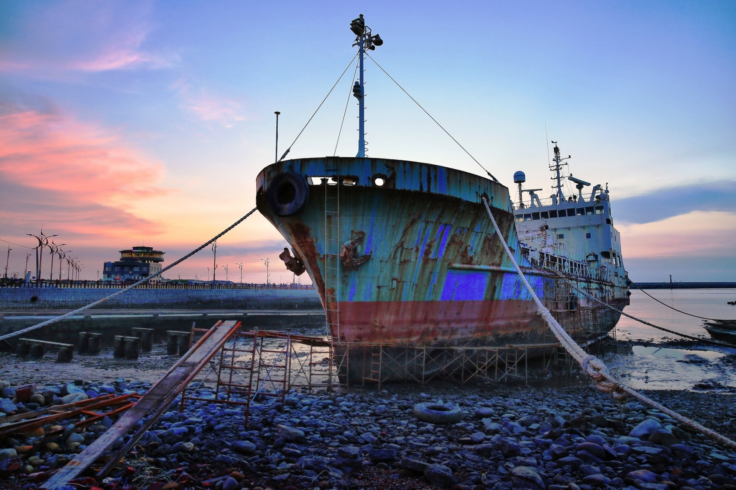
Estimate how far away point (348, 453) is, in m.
5.660
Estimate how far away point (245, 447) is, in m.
5.773
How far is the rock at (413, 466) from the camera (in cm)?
517.2
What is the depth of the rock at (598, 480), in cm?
500.0
